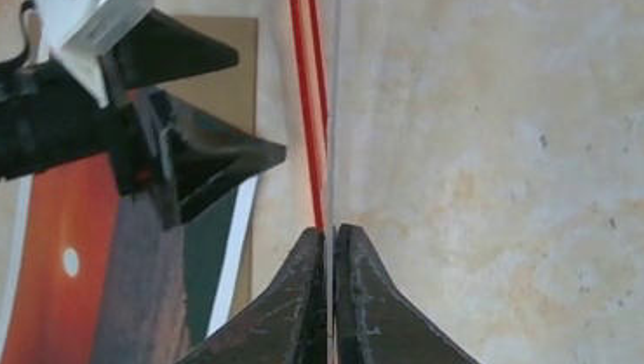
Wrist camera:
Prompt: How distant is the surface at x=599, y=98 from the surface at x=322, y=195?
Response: approximately 0.194 m

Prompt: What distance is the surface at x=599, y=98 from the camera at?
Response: approximately 0.386 m

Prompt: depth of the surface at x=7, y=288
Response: approximately 0.803 m

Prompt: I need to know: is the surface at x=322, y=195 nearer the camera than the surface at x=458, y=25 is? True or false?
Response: false

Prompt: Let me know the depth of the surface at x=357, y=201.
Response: approximately 0.496 m

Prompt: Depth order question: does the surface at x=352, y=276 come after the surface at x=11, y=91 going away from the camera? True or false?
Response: false

